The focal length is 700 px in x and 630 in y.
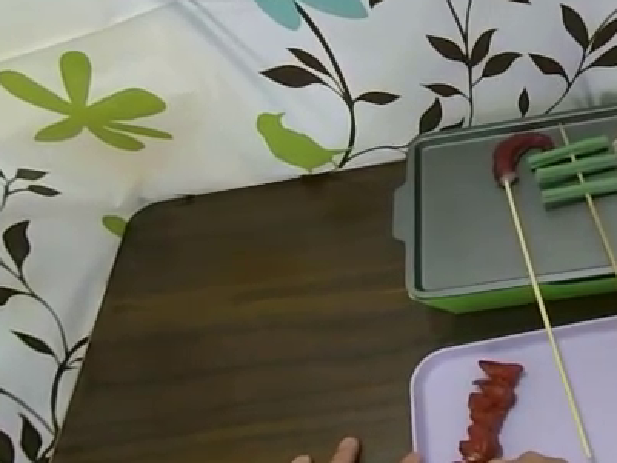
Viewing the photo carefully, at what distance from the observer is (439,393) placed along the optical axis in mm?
504

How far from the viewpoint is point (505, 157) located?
20.80 inches

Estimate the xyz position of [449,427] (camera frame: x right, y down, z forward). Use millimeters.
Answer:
(96, 152, 488)

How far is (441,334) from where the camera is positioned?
547mm

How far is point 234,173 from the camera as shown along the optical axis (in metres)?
0.713

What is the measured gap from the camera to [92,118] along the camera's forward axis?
0.614 metres

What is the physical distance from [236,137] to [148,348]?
21.2cm

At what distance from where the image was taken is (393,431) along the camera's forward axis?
0.515m

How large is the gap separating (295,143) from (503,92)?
0.192 m

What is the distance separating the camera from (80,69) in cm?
57.5

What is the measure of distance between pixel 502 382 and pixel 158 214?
42.6 centimetres

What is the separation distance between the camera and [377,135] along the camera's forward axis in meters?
0.629

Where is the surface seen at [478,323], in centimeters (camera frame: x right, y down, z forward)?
(12.9, 8.0, 53.5)

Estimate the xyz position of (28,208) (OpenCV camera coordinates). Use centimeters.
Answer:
(-21.6, -2.2, 65.8)

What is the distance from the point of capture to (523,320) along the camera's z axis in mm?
522
